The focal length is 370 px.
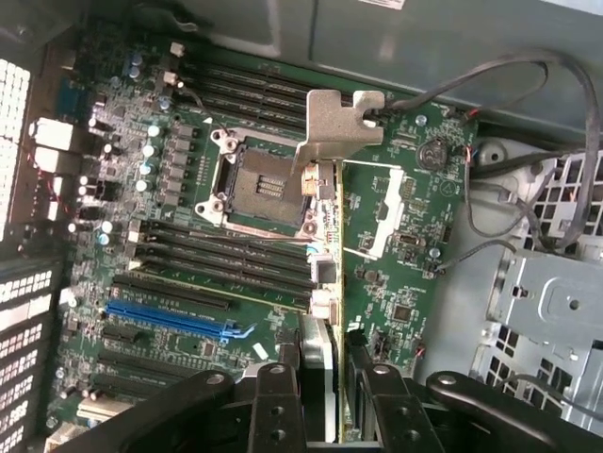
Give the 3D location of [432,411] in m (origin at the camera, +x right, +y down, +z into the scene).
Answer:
(0.034, 0.047, 0.095)

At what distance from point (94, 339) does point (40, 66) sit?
0.20 m

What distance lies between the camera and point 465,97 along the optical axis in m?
0.26

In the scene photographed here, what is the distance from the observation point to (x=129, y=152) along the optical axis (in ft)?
0.91

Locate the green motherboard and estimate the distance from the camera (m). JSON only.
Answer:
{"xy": [169, 190], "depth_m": 0.277}

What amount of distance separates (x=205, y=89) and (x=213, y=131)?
3.1 centimetres

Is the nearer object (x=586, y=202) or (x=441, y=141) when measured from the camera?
(x=586, y=202)

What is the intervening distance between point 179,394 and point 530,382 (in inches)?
9.91

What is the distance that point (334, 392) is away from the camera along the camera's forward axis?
0.418 ft

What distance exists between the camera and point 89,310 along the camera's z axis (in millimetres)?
287

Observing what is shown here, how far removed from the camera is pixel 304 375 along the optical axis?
0.13 metres

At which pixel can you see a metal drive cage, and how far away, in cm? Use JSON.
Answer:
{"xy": [556, 321], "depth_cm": 20.9}

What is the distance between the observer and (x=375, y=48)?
22.2 cm

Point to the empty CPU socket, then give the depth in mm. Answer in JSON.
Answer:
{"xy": [259, 184], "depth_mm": 278}

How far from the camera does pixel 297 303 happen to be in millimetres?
269

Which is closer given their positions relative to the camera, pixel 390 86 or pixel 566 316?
pixel 566 316

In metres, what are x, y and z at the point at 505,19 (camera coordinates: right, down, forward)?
(0.091, -0.094, 0.162)

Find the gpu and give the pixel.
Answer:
(320, 284)

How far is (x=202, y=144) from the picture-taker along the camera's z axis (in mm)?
277

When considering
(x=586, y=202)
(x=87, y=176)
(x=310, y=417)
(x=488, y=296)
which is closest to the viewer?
(x=310, y=417)

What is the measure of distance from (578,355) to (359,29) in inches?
8.99
